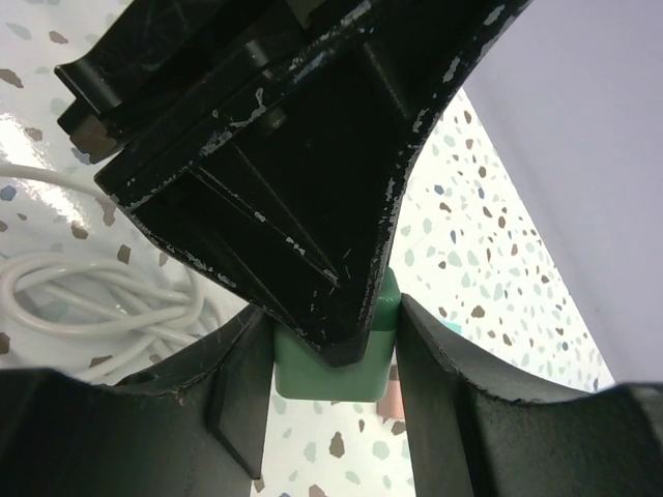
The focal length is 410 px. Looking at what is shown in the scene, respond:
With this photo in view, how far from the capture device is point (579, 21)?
1.517 feet

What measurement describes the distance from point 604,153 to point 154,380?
0.595 m

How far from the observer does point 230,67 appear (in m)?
0.068

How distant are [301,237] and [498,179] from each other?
0.516 meters

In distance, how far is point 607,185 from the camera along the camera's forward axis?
0.529m

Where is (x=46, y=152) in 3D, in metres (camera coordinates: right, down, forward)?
(-0.187, -0.065, 0.257)

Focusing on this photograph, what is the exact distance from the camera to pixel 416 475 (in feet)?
0.347

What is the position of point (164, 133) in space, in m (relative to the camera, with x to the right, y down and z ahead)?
(-0.033, -0.023, 0.076)

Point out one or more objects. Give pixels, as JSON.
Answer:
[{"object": "loose white cable", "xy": [104, 295]}]

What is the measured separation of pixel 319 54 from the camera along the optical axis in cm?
6.5

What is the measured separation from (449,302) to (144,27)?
414mm

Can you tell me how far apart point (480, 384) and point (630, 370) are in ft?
2.412

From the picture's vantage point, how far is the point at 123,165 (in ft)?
0.267

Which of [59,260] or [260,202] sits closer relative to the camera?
[260,202]

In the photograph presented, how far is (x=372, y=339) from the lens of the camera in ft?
0.436

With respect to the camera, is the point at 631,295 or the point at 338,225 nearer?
the point at 338,225

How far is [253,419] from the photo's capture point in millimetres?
104

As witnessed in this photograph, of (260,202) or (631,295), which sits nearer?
(260,202)
